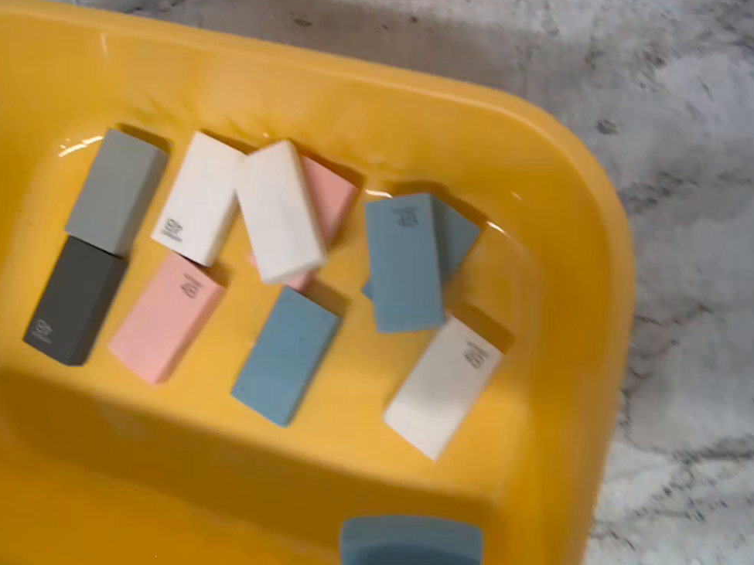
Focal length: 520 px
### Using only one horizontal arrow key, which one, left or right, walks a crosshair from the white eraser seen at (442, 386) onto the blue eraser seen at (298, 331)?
left

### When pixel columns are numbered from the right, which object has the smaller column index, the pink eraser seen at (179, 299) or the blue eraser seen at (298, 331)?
the blue eraser

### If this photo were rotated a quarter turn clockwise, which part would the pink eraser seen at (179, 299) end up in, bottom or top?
top

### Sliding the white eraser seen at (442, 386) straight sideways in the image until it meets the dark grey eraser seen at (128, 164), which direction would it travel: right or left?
left

